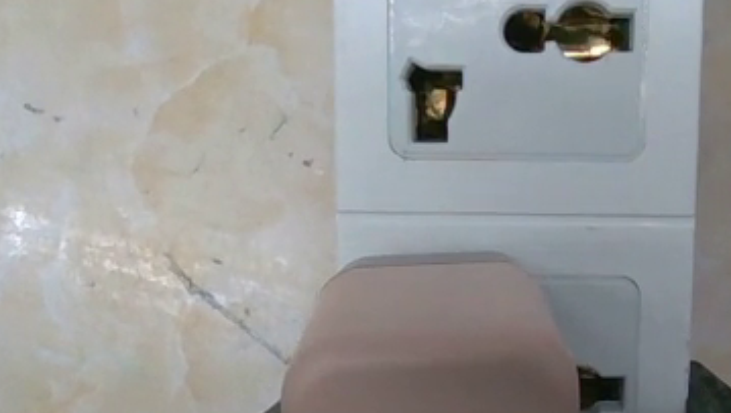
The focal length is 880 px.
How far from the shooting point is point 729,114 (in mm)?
156

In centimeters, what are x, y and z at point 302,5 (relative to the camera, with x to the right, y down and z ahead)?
(-1.0, -3.5, 16.1)

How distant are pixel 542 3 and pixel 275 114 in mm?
68

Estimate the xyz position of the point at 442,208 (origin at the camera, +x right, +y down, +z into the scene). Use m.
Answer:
(0.010, 0.000, 0.115)

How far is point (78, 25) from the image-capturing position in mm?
166

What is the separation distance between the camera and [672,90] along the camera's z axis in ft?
0.356

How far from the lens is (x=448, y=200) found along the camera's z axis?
0.114 m

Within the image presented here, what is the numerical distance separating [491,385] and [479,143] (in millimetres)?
36

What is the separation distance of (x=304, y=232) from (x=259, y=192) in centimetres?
1.1

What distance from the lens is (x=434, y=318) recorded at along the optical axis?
94 millimetres

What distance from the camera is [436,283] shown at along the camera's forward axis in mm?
105

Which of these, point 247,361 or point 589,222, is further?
point 247,361

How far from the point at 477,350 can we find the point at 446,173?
32 mm

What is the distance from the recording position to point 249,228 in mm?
169

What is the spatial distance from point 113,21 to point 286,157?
37 mm

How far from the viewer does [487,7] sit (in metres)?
0.110

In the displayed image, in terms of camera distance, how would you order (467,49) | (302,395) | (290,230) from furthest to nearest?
(290,230), (467,49), (302,395)

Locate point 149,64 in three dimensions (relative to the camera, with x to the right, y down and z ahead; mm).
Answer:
(-36, -25, 166)

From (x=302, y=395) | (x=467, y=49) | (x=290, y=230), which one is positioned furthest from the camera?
(x=290, y=230)

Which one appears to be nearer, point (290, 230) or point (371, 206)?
point (371, 206)

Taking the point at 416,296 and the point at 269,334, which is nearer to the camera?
the point at 416,296

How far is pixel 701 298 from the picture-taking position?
0.162 m
